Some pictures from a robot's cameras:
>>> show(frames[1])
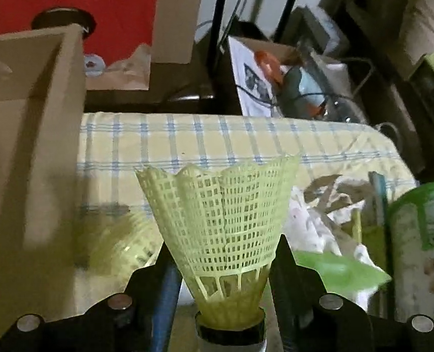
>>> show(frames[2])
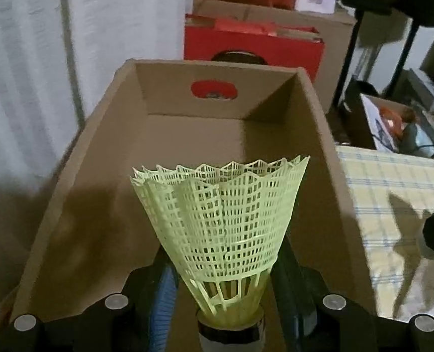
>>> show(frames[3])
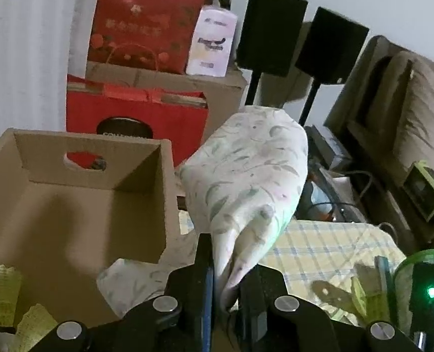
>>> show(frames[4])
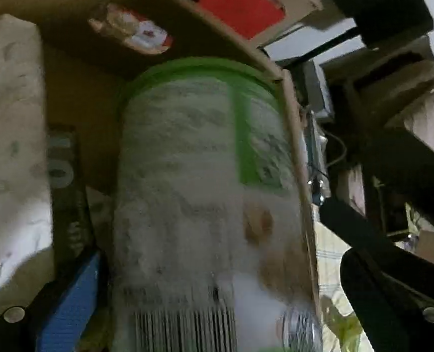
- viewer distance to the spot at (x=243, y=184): 115 millimeters
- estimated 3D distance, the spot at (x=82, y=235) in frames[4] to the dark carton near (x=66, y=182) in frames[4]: 27 millimeters
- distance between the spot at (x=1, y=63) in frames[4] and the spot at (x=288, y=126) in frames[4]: 175 millimeters
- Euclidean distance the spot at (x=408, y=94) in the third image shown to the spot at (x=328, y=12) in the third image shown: 403 millimeters
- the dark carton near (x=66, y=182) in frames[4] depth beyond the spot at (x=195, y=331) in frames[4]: 51 millimeters
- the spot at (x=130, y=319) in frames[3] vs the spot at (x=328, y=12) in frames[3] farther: The spot at (x=328, y=12) in frames[3]
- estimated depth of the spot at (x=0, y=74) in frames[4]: 110 millimeters
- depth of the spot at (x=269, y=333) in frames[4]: 90 millimeters
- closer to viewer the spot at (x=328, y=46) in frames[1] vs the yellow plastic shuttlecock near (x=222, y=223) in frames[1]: The yellow plastic shuttlecock near (x=222, y=223) in frames[1]
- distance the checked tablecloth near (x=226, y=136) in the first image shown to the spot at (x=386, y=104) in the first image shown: 507 millimeters
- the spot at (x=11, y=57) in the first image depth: 255 millimeters
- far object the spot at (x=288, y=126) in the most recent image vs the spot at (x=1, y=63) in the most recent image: The spot at (x=288, y=126) in the most recent image
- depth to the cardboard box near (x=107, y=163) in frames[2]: 310 millimeters
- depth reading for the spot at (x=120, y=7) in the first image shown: 439 millimeters
